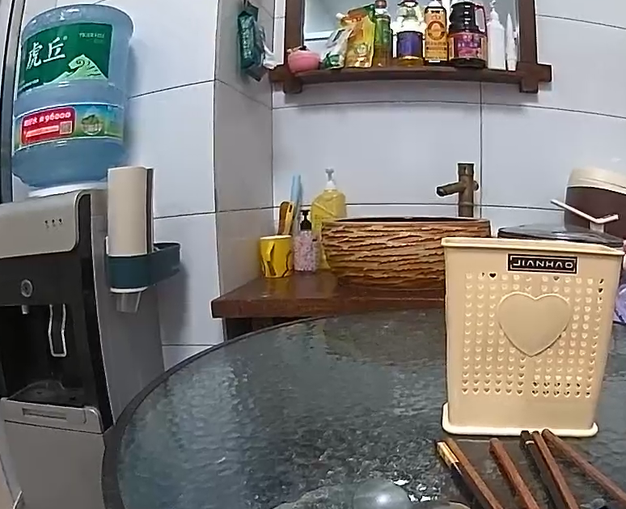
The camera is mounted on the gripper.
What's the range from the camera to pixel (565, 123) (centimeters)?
The camera is 125.7 cm from pixel (565, 123).
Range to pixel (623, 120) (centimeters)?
It's 121.4 cm away.
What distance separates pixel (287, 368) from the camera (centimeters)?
Looks like 56.8 cm.
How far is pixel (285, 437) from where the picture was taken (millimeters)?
Close to 392 mm.
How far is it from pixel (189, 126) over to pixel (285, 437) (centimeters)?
Straight line: 85.1 cm.
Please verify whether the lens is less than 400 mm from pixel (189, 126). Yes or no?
no
